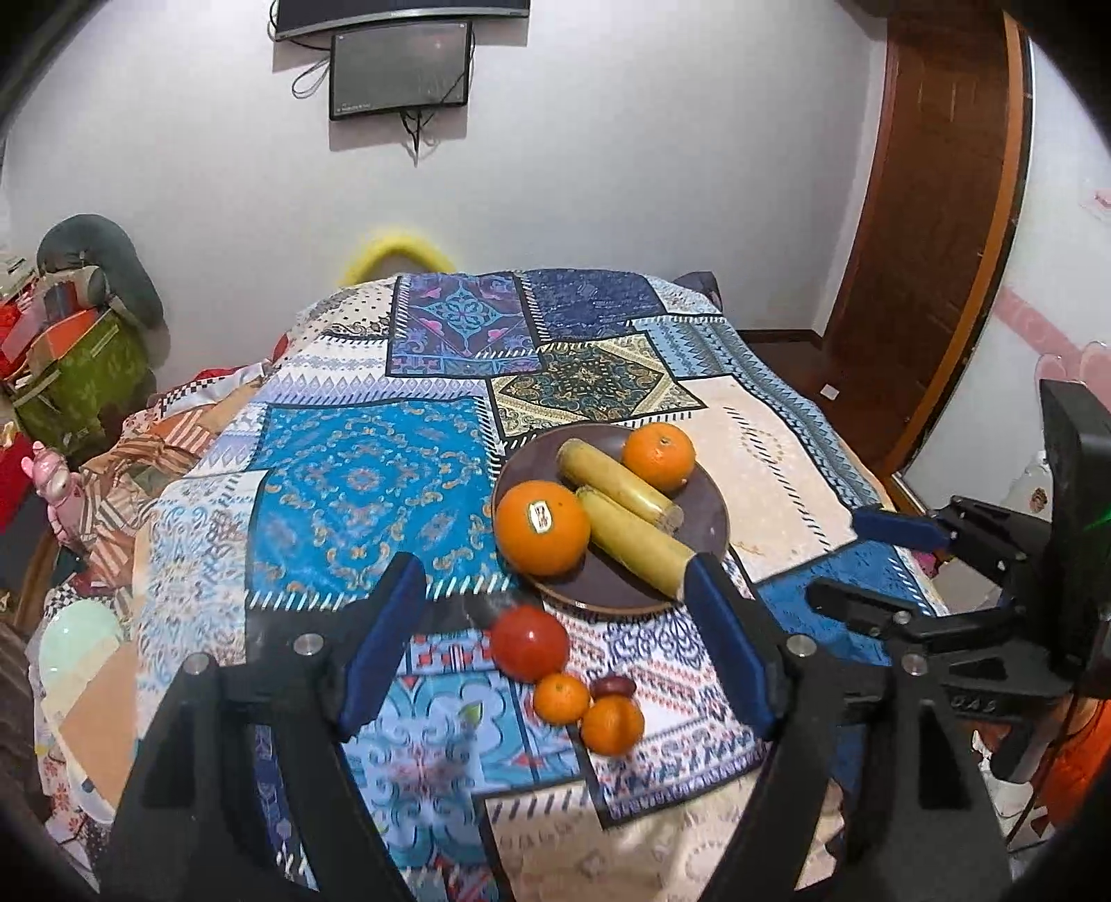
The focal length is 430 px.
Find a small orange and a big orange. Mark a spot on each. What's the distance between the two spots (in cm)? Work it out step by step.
Small orange: at (657, 452), depth: about 34.8 cm
Big orange: at (541, 527), depth: about 26.5 cm
Gap across the image: about 10.4 cm
Depth gap = 34.8 - 26.5 = 8.3 cm
Distance = sqrt(gap across the image^2 + depth gap^2) = sqrt(10.4^2 + 8.3^2) = 13.3 cm
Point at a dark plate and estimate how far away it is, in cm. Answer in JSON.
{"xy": [603, 587], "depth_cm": 29.8}
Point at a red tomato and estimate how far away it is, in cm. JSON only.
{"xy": [530, 647], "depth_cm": 23.1}
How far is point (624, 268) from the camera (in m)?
1.483
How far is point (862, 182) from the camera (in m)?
1.391
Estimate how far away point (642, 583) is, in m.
0.301
